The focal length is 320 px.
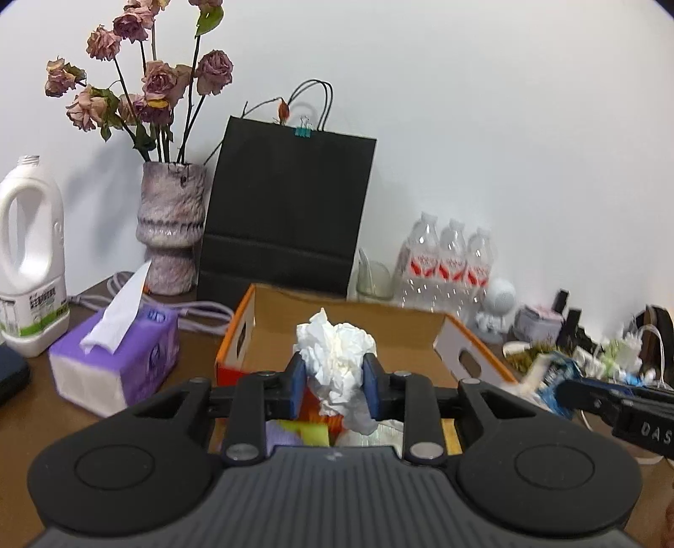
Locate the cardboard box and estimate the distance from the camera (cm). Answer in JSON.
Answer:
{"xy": [451, 350], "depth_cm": 47.7}

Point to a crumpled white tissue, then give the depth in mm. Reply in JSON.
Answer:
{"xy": [337, 358], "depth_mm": 137}

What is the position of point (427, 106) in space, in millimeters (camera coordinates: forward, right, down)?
(548, 185, -357)

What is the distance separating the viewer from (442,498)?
1.75 inches

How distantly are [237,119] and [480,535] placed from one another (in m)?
0.55

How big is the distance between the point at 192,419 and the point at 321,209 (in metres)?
0.45

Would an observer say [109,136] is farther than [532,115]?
No

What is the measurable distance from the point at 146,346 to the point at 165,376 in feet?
0.22

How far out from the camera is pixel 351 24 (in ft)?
1.60

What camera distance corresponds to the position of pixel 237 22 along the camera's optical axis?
0.47m

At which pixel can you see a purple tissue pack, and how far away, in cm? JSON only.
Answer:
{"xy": [114, 363], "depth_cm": 21.5}

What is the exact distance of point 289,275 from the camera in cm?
51.7

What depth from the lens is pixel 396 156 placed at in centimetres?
57.8

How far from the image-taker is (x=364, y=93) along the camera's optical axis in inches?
21.19

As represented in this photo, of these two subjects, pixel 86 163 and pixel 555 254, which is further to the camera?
pixel 555 254

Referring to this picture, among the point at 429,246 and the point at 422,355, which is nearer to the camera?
the point at 422,355

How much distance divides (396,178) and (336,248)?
0.21 m

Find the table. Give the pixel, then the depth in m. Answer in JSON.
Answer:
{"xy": [198, 337], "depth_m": 0.421}

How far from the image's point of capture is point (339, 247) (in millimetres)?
506

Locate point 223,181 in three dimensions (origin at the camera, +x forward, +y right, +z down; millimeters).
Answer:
(468, -181, -164)

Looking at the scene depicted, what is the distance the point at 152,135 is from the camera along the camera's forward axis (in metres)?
0.43
